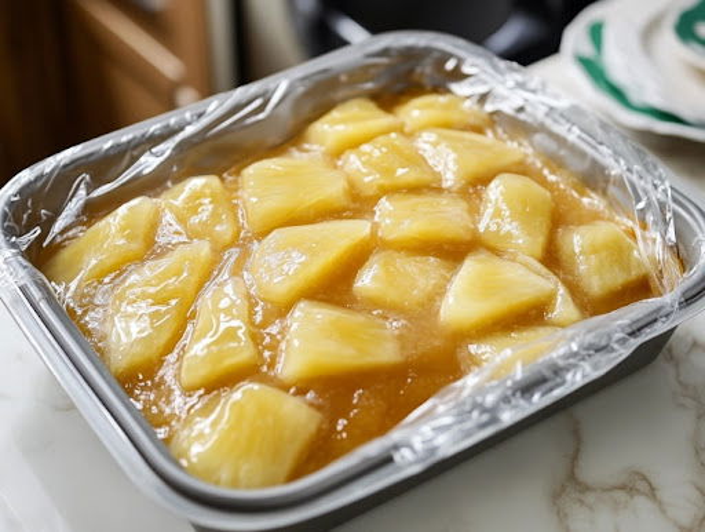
Q1. what is distance between the pineapple chunk located at [247, 437] and the pineapple cake located at [340, 280]
A rough figure will do. Tell me briefly.
A1. Straight line: 4 inches.

Q2. Quick one: depth of the pineapple chunk located at [247, 437]? A rough figure will do. Tell me briefly.
A2. Estimated at 24 inches.

